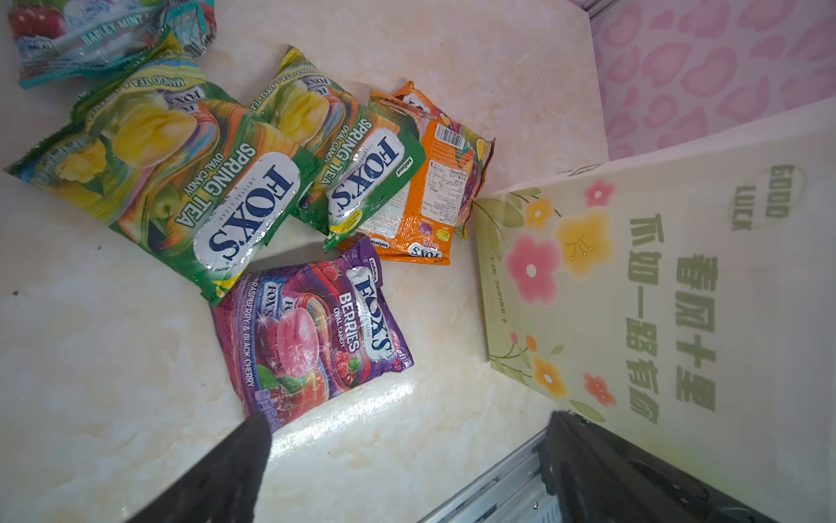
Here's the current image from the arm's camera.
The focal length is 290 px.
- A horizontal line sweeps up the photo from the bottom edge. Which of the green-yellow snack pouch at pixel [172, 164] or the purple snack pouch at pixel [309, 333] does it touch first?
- The purple snack pouch
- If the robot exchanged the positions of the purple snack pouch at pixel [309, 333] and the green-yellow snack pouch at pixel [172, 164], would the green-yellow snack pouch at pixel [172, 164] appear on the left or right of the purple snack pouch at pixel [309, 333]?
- Right
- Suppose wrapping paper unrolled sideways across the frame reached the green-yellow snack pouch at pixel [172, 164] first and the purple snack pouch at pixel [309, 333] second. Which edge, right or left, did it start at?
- Left
